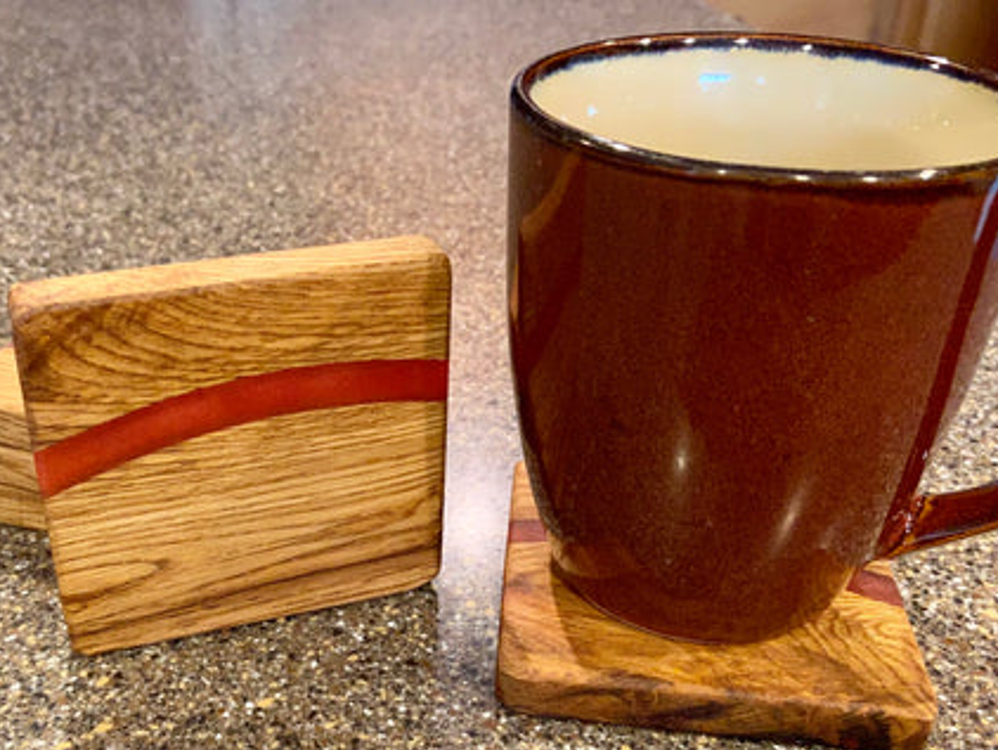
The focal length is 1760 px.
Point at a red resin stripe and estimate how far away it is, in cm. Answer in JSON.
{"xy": [235, 412], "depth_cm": 36.8}
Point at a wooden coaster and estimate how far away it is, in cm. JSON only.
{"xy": [710, 680], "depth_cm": 37.2}
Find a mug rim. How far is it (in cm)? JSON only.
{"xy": [786, 173], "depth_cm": 31.3}
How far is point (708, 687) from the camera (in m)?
0.370
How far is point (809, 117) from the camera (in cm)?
40.0
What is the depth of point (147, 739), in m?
0.361
